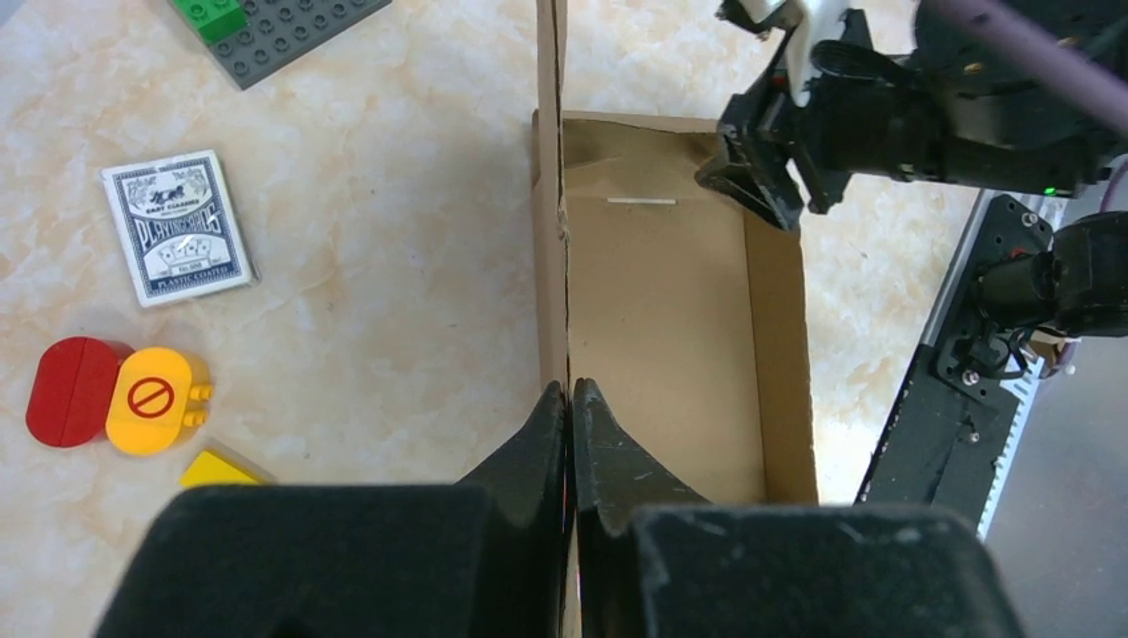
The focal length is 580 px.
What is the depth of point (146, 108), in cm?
38.0
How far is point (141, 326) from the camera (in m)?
0.366
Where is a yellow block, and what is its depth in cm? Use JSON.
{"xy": [209, 464], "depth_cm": 35.6}
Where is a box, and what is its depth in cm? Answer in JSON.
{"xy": [671, 315], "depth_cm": 45.5}
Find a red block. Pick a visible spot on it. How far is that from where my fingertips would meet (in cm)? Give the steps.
Where the fingertips would meet: at (573, 394), depth ≈ 14.9 cm
Red block: at (80, 362), depth ≈ 32.8 cm
Forward = object depth - fingertip depth = 32.8 - 14.9 = 17.9 cm
Right of the fingertips ≈ -28.4 cm
Down from the fingertips ≈ 0.6 cm
Distance = sqrt(forward^2 + right^2 + down^2) = sqrt(17.9^2 + (-28.4)^2 + 0.6^2) = 33.6 cm
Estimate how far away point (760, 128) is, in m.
0.273
